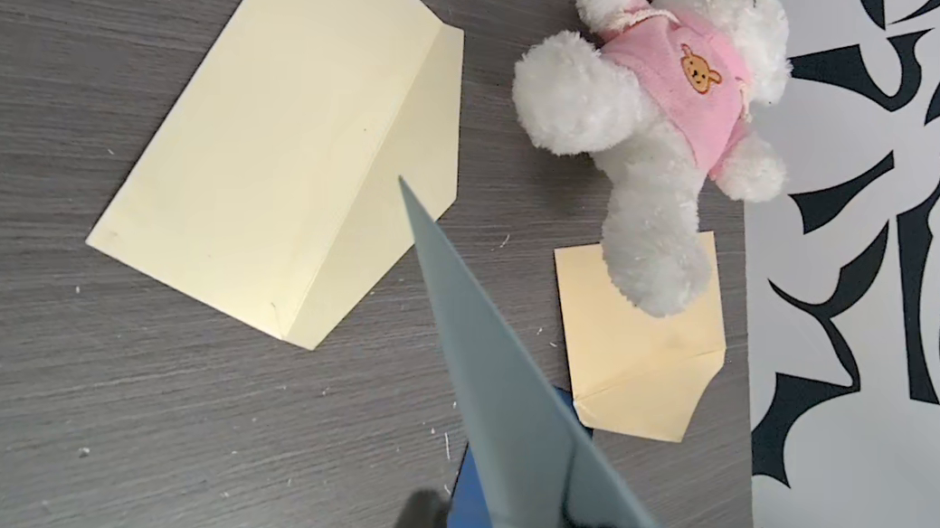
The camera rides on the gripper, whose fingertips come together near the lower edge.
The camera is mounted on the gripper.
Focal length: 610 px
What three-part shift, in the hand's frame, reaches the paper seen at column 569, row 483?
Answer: Right 11 mm, then up 16 mm, then back 6 mm
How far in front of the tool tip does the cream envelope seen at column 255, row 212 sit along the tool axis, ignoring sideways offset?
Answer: 229 mm
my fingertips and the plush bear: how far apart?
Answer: 375 mm
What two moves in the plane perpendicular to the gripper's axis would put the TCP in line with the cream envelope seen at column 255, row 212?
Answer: Left 130 mm, then down 76 mm
